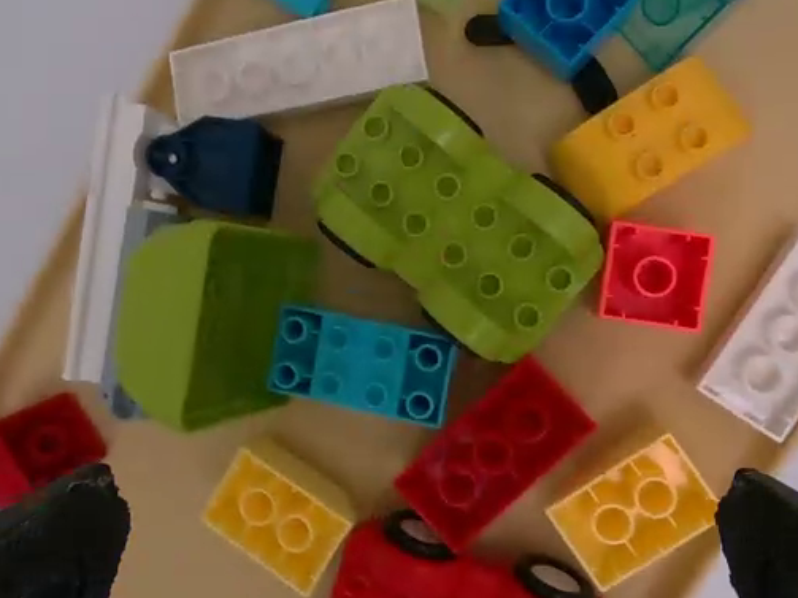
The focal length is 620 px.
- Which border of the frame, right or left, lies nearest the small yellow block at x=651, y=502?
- Right.
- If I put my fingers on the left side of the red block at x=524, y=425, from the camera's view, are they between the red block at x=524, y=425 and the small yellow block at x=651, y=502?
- No.
